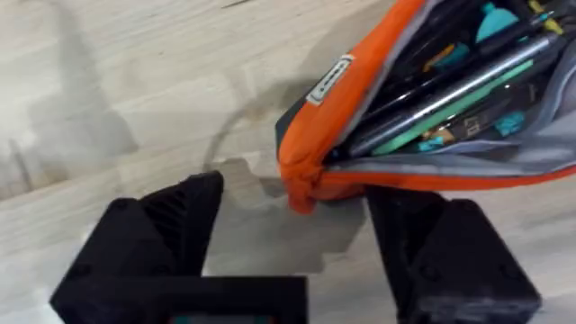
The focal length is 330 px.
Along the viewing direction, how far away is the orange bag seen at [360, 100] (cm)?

Close to 19.7 cm.

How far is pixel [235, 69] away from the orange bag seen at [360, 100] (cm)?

Looks like 10.6 cm.

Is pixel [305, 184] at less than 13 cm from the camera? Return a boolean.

false

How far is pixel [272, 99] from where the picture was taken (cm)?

I'd say 25.2 cm.

